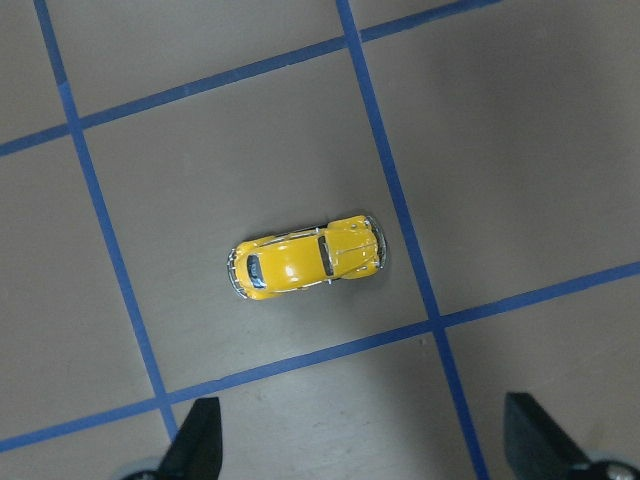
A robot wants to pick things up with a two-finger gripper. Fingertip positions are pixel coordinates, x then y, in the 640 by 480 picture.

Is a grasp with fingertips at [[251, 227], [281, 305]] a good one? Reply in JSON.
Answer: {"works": true}

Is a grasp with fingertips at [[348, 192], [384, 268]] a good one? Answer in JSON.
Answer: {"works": false, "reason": "slips"}

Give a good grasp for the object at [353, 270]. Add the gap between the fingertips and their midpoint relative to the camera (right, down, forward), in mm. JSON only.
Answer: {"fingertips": [[297, 217], [315, 298]], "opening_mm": 69, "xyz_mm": [-18, 15, 386]}

